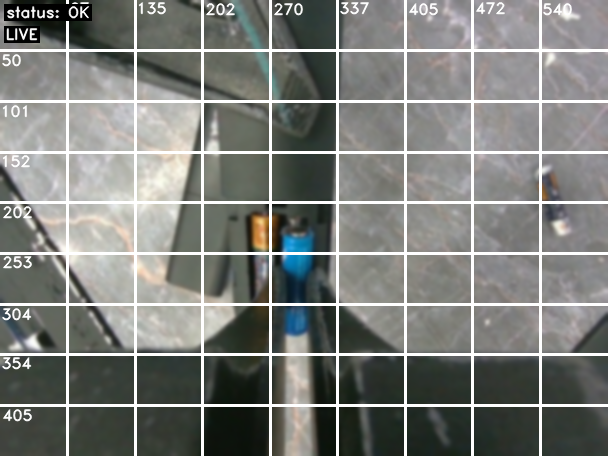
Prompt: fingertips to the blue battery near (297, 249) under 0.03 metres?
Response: Yes.

